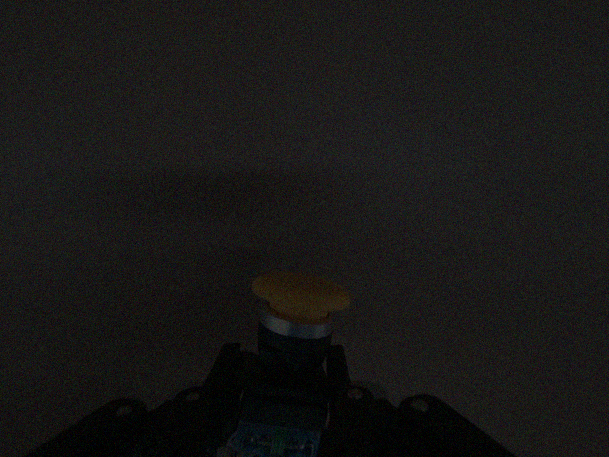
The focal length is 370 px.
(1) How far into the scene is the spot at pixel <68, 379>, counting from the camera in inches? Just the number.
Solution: 9.9
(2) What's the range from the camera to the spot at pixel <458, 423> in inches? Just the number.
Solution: 3.9
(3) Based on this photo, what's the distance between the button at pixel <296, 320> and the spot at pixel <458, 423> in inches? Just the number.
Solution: 2.4
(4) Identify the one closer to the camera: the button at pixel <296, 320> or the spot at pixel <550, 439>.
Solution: button at pixel <296, 320>
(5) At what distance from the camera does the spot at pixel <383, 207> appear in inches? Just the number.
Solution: 9.2
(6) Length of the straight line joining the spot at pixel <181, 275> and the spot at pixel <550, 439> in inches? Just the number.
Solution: 11.0
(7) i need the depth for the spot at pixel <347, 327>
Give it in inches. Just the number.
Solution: 9.6
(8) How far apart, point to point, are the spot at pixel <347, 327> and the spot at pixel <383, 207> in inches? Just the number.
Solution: 3.2
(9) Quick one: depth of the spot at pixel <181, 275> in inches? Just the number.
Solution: 9.4
